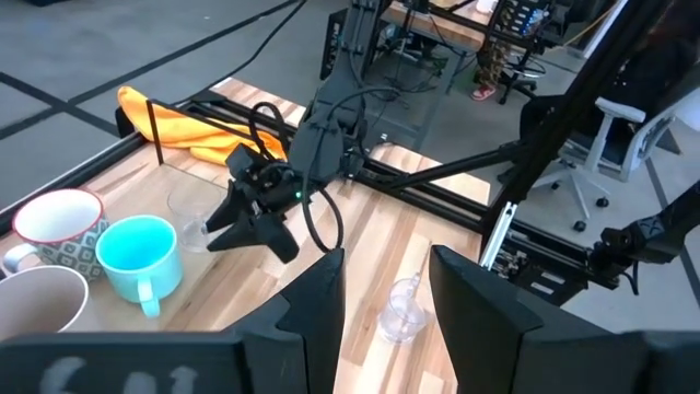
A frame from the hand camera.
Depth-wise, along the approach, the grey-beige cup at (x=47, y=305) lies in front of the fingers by 20 centimetres.
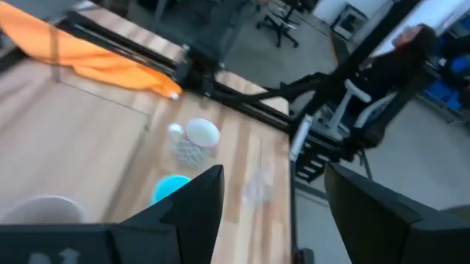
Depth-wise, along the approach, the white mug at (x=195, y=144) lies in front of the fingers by 39 centimetres.
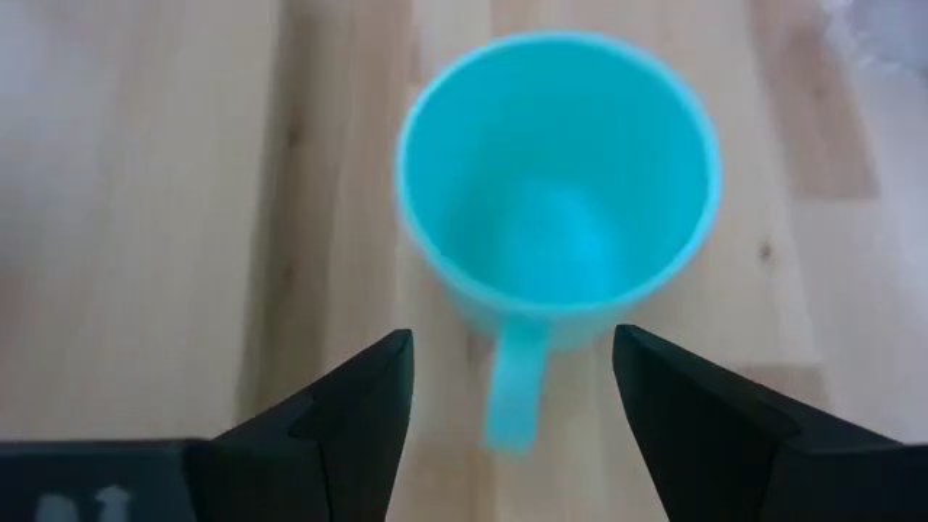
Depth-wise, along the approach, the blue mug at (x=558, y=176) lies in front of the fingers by 10 centimetres.
